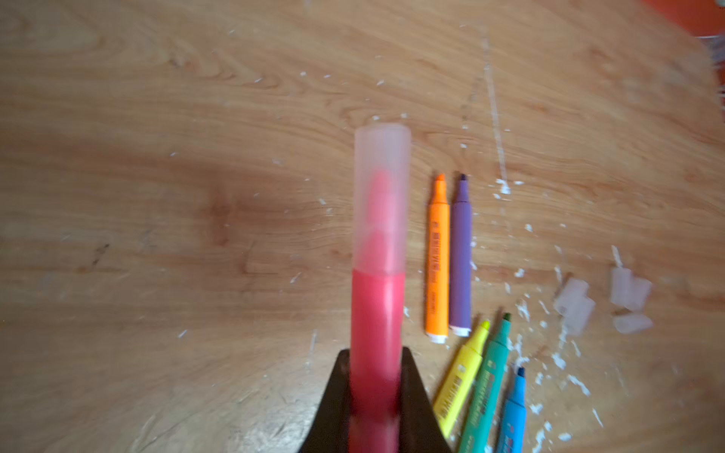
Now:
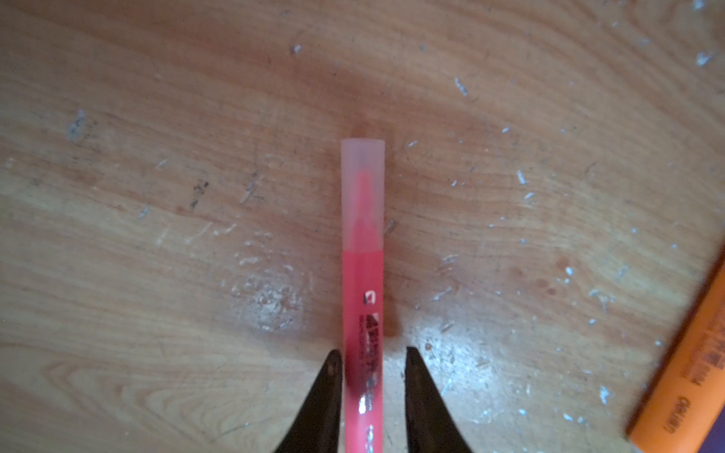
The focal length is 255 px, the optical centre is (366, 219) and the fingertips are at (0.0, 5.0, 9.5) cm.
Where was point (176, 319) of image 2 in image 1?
[77, 361]
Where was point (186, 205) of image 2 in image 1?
[88, 264]
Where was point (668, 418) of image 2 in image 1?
[431, 306]
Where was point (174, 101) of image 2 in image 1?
[77, 195]
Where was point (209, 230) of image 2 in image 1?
[110, 278]
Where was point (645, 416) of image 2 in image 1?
[427, 314]
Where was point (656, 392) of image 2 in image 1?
[428, 298]
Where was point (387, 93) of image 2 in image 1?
[235, 170]
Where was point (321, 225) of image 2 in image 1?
[204, 254]
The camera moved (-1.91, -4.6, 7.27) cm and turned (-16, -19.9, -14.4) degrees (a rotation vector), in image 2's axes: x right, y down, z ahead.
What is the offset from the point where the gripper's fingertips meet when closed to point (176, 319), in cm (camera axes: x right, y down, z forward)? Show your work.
In image 1: (77, 361)
Lens distortion: small
Corrected for the turn = (77, 361) rotated by (16, 19.9, 14.4) degrees = (227, 213)
Shift in y = 213 − 319 = -106 px
Pixels from centre = 213 − 219 = -6 px
Depth = (focal length × move down − pixels from centre × move ahead) ÷ shift = (255 × (-4.6) − (-6) × 7.27) ÷ (-106) = (-1173 − (-43.62)) ÷ (-106) = -1129.38 ÷ (-106) = 10.7 cm
Right of the camera ≈ -8.1 cm
Down from the camera ≈ 4.0 cm
From the fingertips = (right, down, depth) − fingertips = (-8.1, 4.0, 10.7) − (0.0, 5.0, 9.5) = (-8.1, -1.0, 1.2) cm
Between the fingers? no
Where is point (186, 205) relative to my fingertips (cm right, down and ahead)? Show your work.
In image 1: (88, 264)
Lens distortion: small, but non-square pixels can throw off triangulation
Depth by eye ≈ 9.7 cm
Right of the camera = (x − centre x) × depth ÷ focal length = (186 − 366) × 9.7 ÷ 255 = -6.8 cm
Down from the camera = (y − centre y) × depth ÷ focal length = (205 − 219) × 9.7 ÷ 255 = -0.5 cm
From the fingertips = (right, down, depth) − fingertips = (-6.8, -0.5, 9.7) − (0.0, 5.0, 9.5) = (-6.8, -5.5, 0.2) cm
Between the fingers? no
